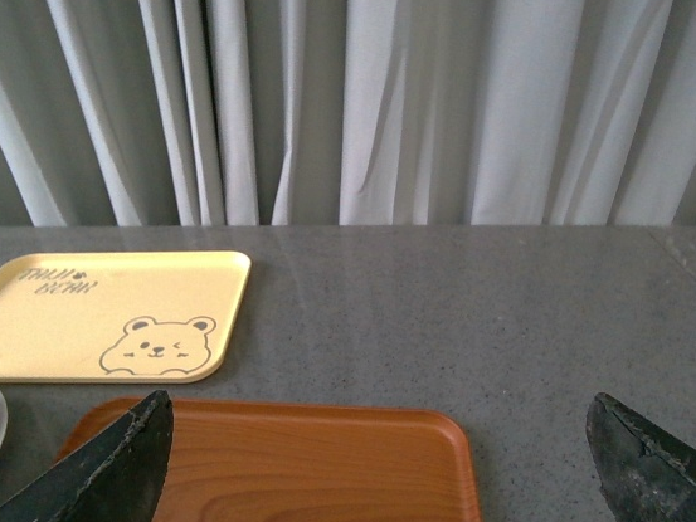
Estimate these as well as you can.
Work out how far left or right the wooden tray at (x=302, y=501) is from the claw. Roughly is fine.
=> 0.03 meters to the left
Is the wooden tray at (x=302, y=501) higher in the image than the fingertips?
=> no
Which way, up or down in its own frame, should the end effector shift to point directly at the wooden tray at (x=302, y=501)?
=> down
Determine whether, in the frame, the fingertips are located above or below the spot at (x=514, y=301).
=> below
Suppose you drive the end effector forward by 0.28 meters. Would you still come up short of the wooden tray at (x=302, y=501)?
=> no
